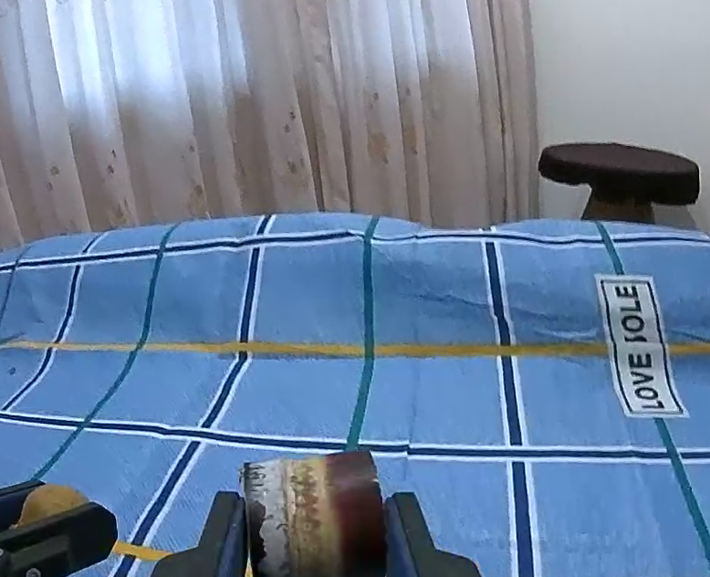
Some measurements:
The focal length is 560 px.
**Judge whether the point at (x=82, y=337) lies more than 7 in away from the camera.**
yes

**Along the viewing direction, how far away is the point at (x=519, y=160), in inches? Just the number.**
89.3

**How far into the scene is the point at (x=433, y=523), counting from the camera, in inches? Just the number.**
7.9

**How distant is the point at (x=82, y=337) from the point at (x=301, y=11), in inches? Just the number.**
50.1

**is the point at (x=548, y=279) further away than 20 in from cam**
no

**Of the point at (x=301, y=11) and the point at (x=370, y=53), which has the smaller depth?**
point at (x=301, y=11)

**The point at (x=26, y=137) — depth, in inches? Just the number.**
37.8

